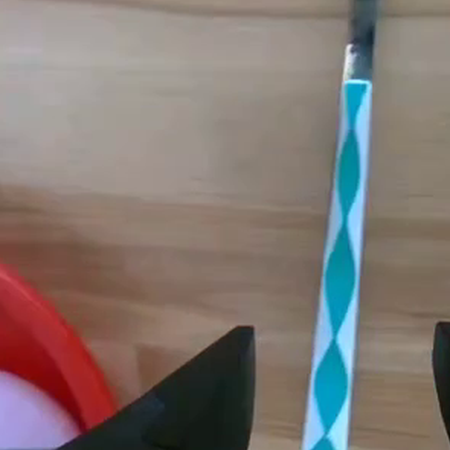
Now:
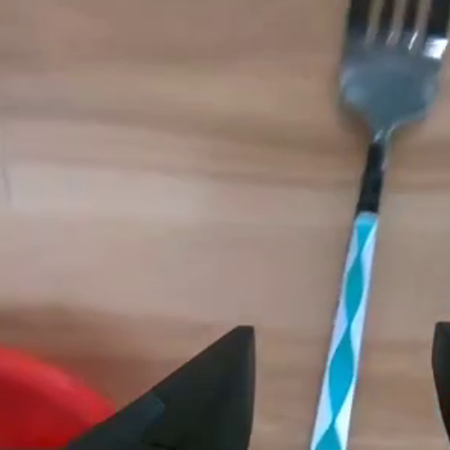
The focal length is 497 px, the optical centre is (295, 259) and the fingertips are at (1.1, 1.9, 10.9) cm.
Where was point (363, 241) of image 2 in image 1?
[356, 109]
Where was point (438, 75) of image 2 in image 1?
out of view
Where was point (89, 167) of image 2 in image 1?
[8, 2]
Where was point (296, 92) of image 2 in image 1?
out of view
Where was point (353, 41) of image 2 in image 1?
out of view
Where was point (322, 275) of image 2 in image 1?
[309, 142]
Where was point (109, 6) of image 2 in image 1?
out of view
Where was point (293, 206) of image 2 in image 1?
[269, 48]
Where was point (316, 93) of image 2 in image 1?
out of view
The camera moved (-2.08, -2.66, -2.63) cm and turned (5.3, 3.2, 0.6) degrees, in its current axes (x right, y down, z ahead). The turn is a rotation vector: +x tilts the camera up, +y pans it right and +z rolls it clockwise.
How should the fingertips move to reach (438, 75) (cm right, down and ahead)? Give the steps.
Match in image 1: out of view, so can't triangulate
Depth ≈ 14.0 cm
Right of the camera = (x − centre x) × depth ÷ focal length = (438 − 295) × 14.0 ÷ 497 = 4.0 cm
Down from the camera = (y − centre y) × depth ÷ focal length = (75 − 259) × 14.0 ÷ 497 = -5.2 cm
From the fingertips = (right, down, depth) − fingertips = (4.0, -5.2, 14.0) − (1.1, 1.9, 10.9) = (2.9, -7.1, 3.1) cm
Is that point where the fingertips would close? no
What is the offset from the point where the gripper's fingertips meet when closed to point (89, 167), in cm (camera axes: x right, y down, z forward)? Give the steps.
Match in image 1: (8, 2)
Lens distortion: small
Corrected for the turn = (8, 2) rotated by (-5.3, -3.2, -0.6) degrees = (-19, 53)
Shift in y = 53 − 167 = -114 px
Pixels from centre = 53 − 259 = -206 px
Depth = (focal length × move down − pixels from centre × move ahead) ÷ shift = (497 × (-2.66) − (-206) × (-2.63)) ÷ (-114) = (-1322.02 − 541.78) ÷ (-114) = -1863.8 ÷ (-114) = 16.3 cm
Right of the camera = (x − centre x) × depth ÷ focal length = (89 − 295) × 16.3 ÷ 497 = -6.8 cm
Down from the camera = (y − centre y) × depth ÷ focal length = (167 − 259) × 16.3 ÷ 497 = -3.0 cm
From the fingertips = (right, down, depth) − fingertips = (-6.8, -3.0, 16.3) − (1.1, 1.9, 10.9) = (-7.9, -4.9, 5.4) cm
Is that point where the fingertips would close? no
